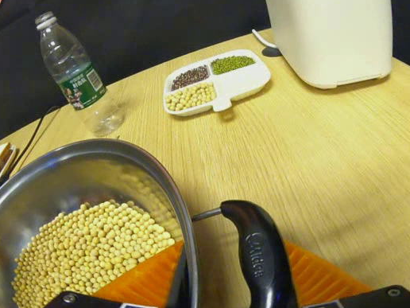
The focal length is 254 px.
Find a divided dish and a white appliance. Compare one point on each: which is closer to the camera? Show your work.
Divided dish: pixel (218, 81), depth ≈ 33.9 cm
White appliance: pixel (329, 22), depth ≈ 21.4 cm
Comparison: 21.4 < 33.9
Closer: white appliance
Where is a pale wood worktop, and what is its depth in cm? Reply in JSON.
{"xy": [393, 172], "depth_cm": 17.0}
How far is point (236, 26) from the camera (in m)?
0.56
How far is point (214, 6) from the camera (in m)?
0.52
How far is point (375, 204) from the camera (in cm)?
15.5
